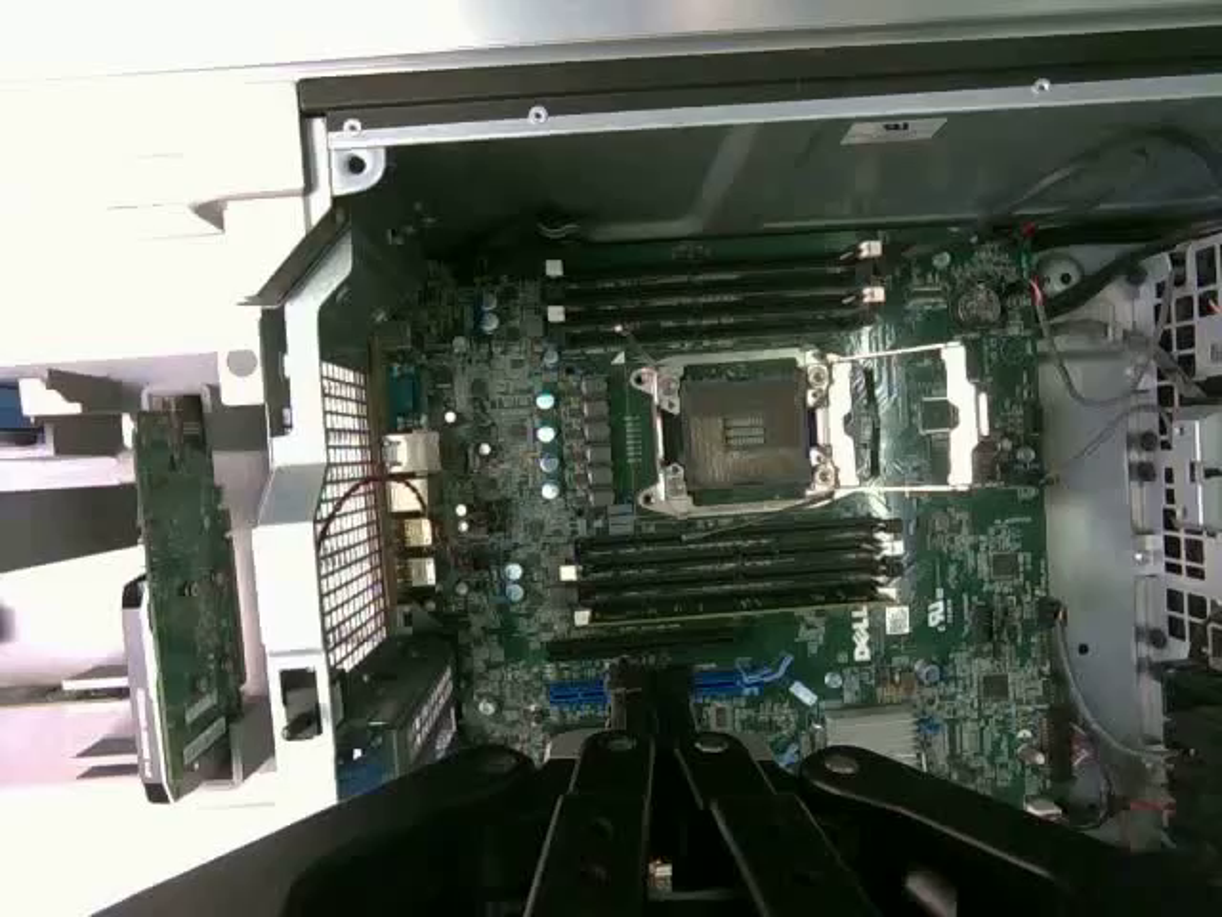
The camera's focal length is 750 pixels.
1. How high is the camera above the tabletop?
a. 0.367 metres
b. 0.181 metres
a. 0.367 metres
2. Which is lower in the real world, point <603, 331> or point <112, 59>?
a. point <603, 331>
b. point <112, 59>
a. point <603, 331>
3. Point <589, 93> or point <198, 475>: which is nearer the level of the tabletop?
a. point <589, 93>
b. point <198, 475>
b. point <198, 475>
